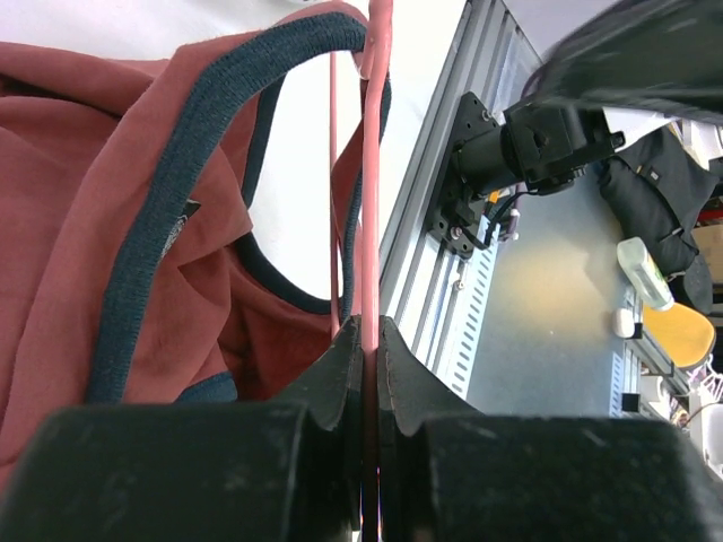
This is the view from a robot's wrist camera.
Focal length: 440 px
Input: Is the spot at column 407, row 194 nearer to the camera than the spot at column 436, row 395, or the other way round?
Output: the spot at column 436, row 395
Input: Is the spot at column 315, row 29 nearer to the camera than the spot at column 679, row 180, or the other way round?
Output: the spot at column 315, row 29
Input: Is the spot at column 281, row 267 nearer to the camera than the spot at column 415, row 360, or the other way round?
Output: the spot at column 415, row 360
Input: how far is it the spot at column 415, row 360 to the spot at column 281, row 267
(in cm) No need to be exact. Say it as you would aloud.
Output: twenty-three centimetres
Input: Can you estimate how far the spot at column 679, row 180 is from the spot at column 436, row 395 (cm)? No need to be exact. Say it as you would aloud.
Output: eighty-seven centimetres
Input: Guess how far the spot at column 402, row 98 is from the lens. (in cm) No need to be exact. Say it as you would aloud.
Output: forty-five centimetres
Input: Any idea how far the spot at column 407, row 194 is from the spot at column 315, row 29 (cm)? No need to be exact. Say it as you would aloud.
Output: thirty centimetres
